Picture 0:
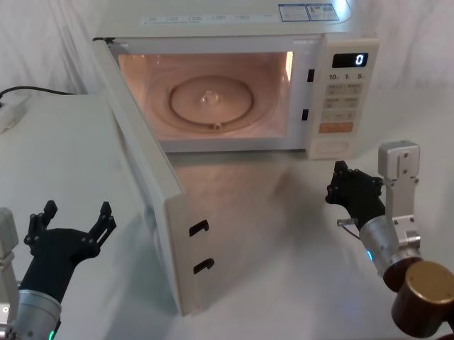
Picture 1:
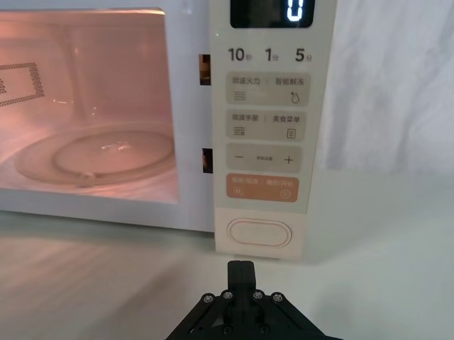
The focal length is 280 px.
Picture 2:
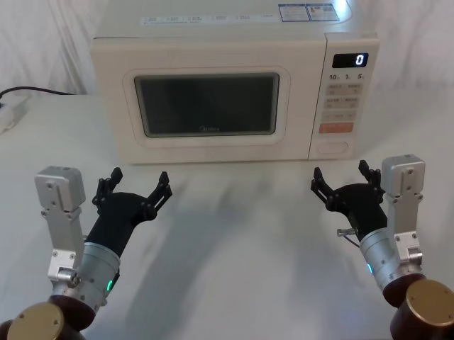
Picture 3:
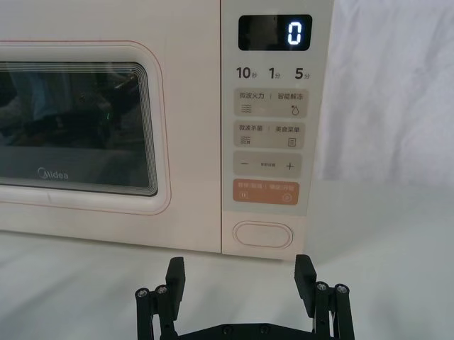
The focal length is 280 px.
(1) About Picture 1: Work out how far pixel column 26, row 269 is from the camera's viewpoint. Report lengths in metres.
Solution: Looks like 0.262 m.
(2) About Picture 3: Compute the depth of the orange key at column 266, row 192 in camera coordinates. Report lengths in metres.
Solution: Close to 0.252 m.
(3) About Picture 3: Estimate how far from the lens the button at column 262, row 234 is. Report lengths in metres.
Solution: Close to 0.270 m.
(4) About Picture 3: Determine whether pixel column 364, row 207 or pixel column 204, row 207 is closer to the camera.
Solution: Pixel column 204, row 207, I think.
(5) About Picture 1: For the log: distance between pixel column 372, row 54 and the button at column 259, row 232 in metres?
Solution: It comes to 0.380 m.
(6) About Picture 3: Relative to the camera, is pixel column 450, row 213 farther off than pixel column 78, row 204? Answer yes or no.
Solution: Yes.
